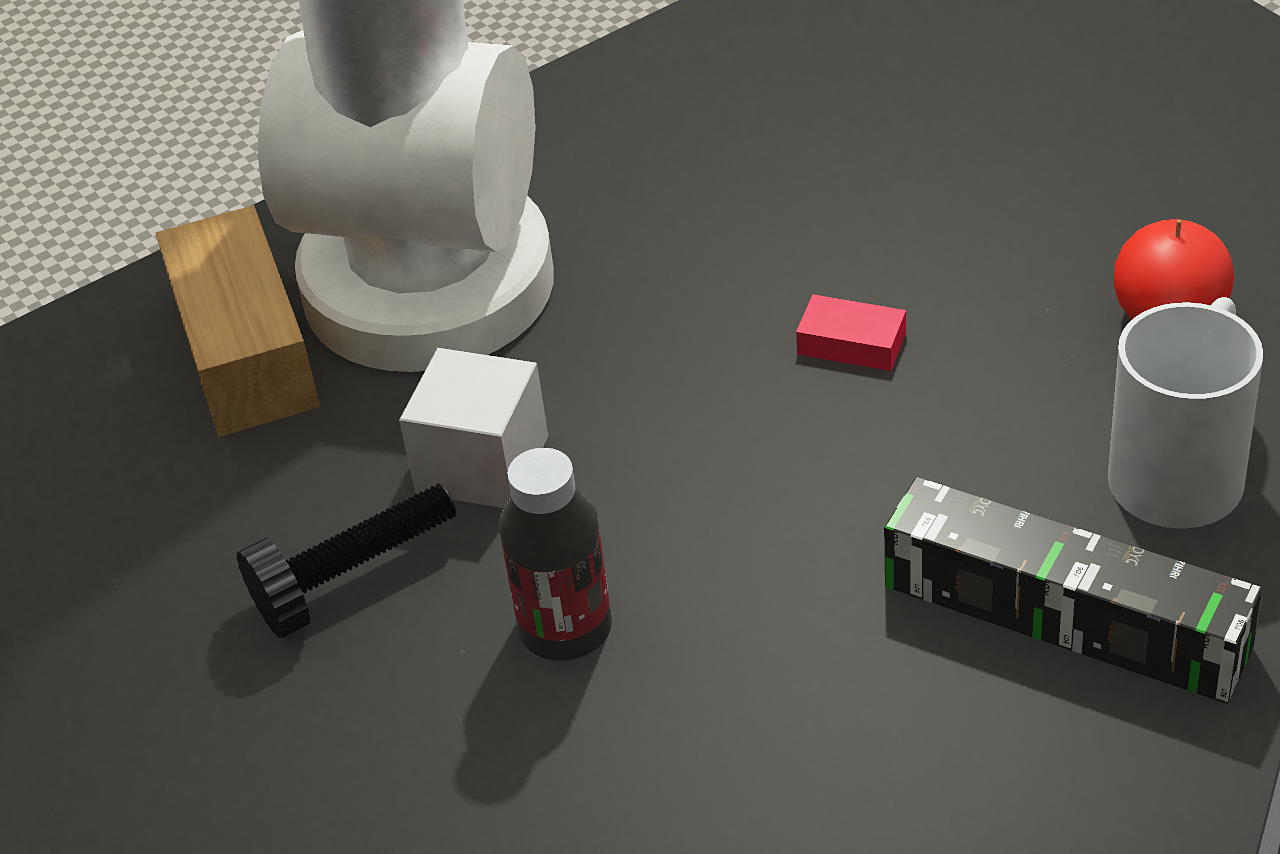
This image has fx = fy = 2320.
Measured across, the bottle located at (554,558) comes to 1.8 in.
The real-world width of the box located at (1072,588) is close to 2.2 in.
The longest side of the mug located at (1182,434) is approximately 4.4 in.
